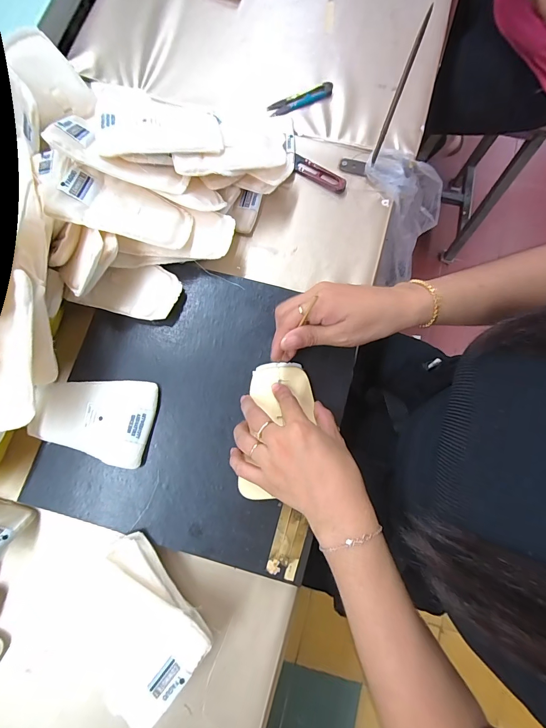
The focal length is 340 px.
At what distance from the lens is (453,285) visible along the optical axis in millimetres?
326

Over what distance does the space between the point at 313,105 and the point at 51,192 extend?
371 mm

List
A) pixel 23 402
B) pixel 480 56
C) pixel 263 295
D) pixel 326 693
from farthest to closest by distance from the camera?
pixel 326 693 > pixel 480 56 > pixel 263 295 > pixel 23 402

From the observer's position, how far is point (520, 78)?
2.175 ft

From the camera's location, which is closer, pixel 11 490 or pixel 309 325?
pixel 309 325

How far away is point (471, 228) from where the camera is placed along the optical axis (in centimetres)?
107.4

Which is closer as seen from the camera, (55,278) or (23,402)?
(23,402)

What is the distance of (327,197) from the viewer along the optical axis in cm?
45.5

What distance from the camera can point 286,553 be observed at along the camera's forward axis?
1.144 ft

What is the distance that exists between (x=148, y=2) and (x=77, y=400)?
1.953 ft

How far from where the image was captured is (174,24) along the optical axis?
0.504 m

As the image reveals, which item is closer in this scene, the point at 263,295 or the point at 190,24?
the point at 263,295

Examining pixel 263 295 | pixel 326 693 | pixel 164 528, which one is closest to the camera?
pixel 164 528

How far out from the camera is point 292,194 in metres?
0.455

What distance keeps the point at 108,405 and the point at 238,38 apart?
1.875ft

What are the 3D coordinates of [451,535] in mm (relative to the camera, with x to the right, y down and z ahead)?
(107, 103, 203)

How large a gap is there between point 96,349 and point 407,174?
46.6 cm

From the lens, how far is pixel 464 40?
0.730 metres

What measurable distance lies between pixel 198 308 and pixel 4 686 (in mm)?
430

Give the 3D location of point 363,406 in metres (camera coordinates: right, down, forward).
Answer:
(0.120, 0.057, 0.451)

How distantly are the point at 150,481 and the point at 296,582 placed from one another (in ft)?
0.601

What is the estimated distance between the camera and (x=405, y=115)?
474mm

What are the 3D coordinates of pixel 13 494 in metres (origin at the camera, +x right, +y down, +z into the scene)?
(-0.288, 0.145, 0.377)
